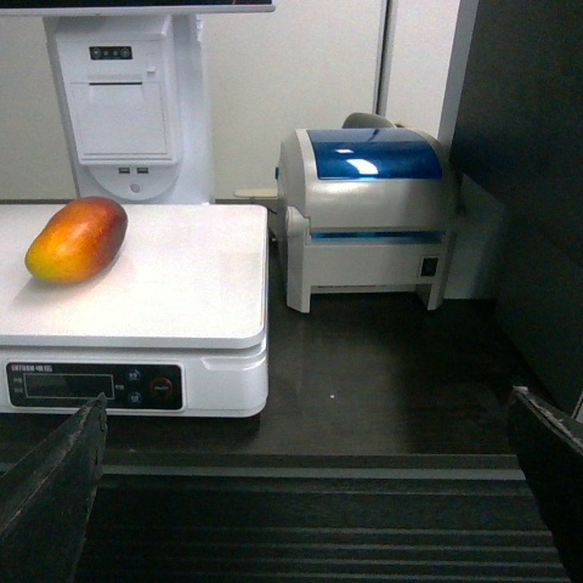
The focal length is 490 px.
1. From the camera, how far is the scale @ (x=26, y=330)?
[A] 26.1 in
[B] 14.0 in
B
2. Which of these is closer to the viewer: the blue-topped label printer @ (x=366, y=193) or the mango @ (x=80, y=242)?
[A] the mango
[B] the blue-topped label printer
A
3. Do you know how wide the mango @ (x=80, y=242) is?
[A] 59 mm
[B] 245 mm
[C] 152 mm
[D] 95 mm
A
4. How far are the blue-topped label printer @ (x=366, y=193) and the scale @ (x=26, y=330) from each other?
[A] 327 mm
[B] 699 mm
A
